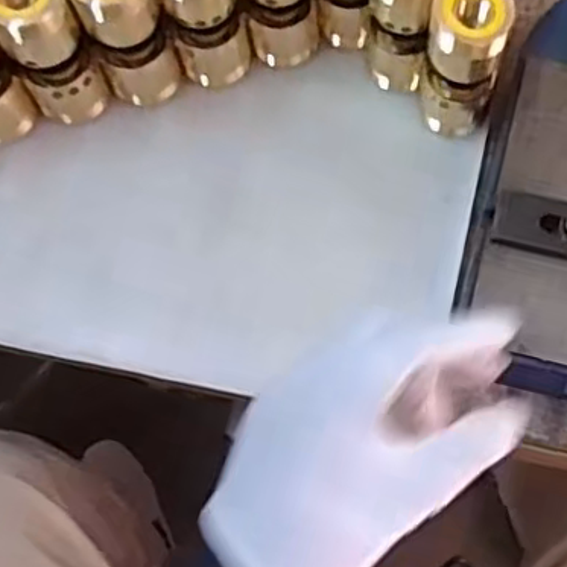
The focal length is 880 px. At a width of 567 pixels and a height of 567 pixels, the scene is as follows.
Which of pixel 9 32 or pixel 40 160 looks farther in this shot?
pixel 40 160

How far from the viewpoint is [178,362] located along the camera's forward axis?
0.482 meters

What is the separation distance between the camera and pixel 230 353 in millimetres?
483

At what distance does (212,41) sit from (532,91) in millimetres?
181

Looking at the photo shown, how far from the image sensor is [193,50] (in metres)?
0.520

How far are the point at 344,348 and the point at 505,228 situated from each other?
0.138m

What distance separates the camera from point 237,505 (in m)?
0.346

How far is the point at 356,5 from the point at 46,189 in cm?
20.0

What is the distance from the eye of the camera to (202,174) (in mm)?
510

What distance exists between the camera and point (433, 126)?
1.738 ft

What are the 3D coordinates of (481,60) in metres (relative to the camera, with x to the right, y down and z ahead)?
(0.102, -0.115, 0.455)

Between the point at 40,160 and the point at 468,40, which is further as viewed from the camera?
the point at 40,160

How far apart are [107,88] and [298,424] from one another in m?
0.273

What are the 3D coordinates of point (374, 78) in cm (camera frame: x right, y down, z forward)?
(5.6, -12.4, 54.4)

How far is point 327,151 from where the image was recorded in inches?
20.41

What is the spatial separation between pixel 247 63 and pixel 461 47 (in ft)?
0.461

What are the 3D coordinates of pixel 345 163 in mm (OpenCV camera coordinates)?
(37, -69, 516)

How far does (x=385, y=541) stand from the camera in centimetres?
33.6

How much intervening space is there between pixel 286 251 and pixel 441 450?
190 millimetres

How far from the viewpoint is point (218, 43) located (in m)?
0.518
